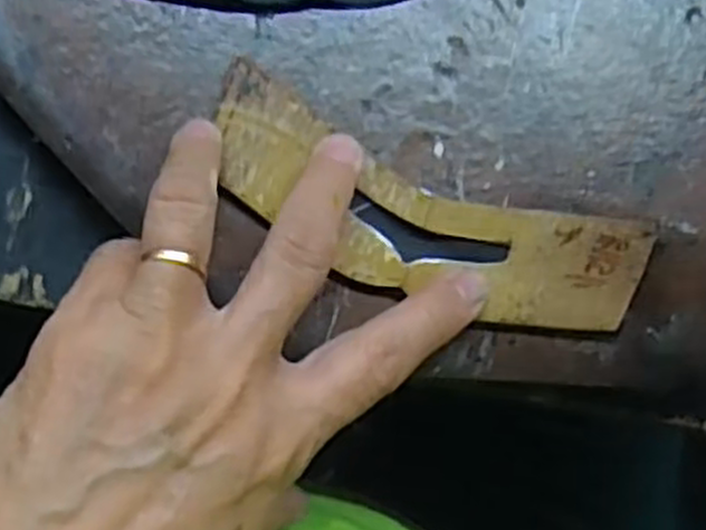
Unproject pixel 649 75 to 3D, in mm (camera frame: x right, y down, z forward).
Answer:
(95, -61, 298)

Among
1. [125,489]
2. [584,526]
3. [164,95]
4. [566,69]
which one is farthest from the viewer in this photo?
[584,526]

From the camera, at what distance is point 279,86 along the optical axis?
270mm

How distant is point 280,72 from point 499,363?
11.2 centimetres

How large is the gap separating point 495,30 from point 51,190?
148 mm

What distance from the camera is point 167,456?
0.660 ft

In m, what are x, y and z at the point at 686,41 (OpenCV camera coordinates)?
(0.108, -0.072, 0.302)

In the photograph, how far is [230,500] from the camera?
20.9cm

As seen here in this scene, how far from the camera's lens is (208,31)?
0.271m

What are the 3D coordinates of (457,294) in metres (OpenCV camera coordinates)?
(0.030, 0.009, 0.263)

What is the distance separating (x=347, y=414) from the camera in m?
0.235

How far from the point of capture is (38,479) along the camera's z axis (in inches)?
7.55

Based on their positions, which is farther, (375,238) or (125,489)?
(375,238)

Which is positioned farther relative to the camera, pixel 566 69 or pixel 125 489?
pixel 566 69

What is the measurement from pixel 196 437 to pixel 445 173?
0.121 metres

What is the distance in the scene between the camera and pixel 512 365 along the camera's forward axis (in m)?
0.278

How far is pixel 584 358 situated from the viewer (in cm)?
28.2

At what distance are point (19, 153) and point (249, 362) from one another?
0.375 ft

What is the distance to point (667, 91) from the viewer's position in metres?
0.299

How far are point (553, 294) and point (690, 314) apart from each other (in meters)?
0.048

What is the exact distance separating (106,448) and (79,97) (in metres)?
0.112

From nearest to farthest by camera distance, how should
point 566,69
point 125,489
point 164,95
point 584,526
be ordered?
point 125,489 < point 164,95 < point 566,69 < point 584,526

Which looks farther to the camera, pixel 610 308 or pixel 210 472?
pixel 610 308
